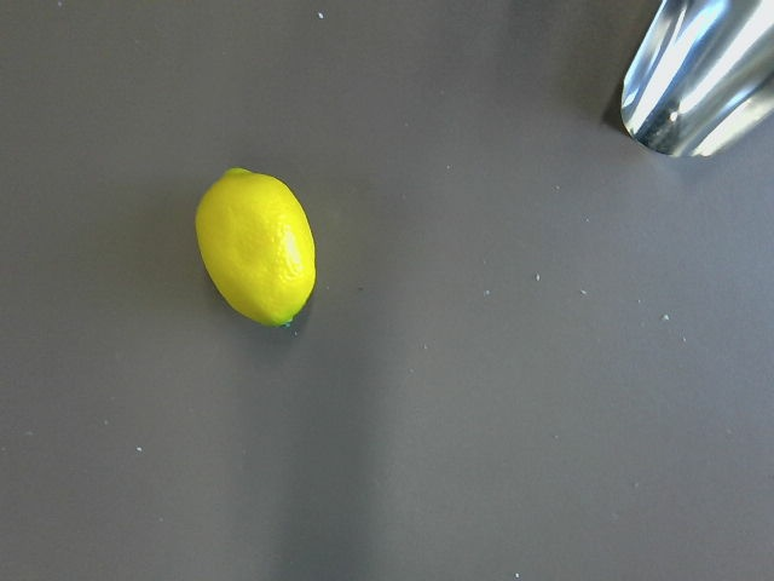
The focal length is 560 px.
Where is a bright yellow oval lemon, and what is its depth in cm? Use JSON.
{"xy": [254, 233], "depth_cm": 29.9}
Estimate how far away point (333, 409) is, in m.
0.368
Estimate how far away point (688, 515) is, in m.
0.358
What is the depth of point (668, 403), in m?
0.352
